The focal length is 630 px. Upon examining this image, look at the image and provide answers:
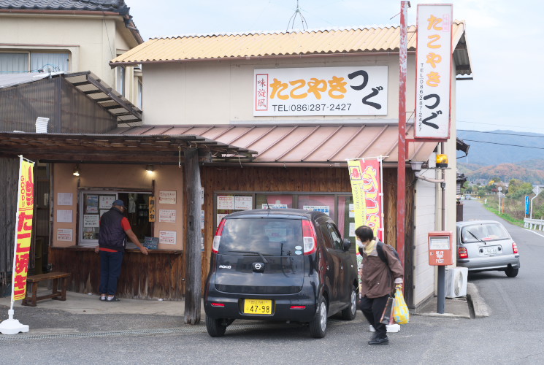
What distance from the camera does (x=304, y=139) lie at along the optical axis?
13164mm

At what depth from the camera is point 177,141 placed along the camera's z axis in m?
9.48

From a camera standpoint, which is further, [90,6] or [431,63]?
[90,6]

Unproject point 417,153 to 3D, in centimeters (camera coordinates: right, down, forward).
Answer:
(266, -53, 1159)

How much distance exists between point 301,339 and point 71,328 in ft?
11.9

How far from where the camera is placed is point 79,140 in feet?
32.7

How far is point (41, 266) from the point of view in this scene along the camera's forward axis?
599 inches

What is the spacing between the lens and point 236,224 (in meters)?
8.98

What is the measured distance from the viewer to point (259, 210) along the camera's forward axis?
919cm

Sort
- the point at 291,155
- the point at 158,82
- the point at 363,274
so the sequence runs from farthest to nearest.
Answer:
the point at 158,82, the point at 291,155, the point at 363,274

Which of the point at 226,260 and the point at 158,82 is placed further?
the point at 158,82

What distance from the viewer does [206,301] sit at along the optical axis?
8688 millimetres

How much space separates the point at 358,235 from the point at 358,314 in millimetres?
3387

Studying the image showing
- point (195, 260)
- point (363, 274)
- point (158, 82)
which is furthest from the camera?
point (158, 82)

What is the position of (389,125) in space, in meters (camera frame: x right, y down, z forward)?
(2.50, -1.21, 13.48)

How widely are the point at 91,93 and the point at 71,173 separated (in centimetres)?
197

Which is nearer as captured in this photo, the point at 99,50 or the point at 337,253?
the point at 337,253

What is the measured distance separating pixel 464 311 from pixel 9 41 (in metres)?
13.4

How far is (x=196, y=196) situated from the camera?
33.6 feet

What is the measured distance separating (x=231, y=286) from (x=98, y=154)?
13.9 feet

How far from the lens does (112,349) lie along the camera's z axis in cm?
816

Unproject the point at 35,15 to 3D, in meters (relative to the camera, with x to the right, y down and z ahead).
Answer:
(-6.35, -4.48, 16.98)

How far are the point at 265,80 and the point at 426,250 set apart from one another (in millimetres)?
5203
